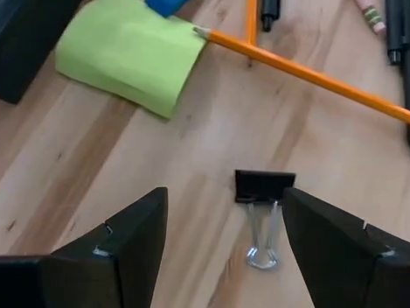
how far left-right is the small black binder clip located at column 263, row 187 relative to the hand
2.4 cm right

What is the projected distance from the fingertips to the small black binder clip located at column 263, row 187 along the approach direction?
5.4 cm

